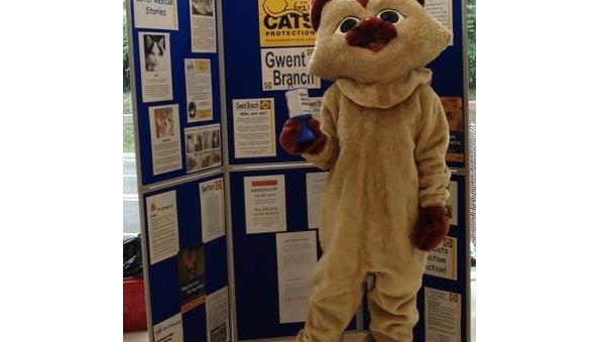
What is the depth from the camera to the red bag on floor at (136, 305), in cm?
384.0
